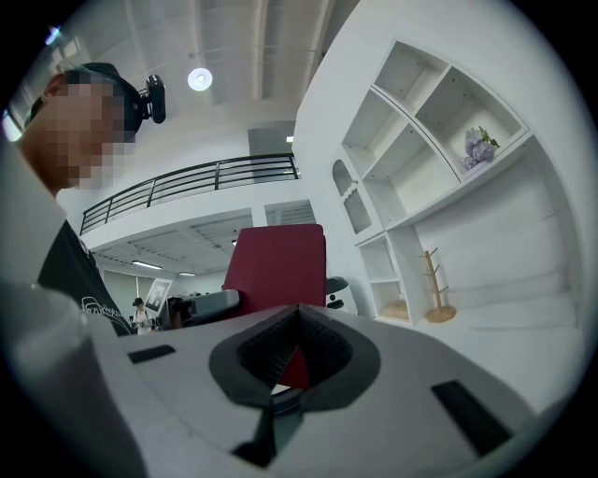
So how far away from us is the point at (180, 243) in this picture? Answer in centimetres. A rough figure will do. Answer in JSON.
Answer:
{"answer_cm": 280}
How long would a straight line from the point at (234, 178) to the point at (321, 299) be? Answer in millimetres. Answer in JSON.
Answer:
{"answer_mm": 2793}
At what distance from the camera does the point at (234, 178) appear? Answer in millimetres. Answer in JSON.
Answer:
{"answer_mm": 2386}
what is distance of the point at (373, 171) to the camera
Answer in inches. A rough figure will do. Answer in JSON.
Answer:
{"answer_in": 26}
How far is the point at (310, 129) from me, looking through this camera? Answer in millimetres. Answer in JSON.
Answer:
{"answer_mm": 1676}
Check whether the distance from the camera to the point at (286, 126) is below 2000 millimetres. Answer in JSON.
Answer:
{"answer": false}
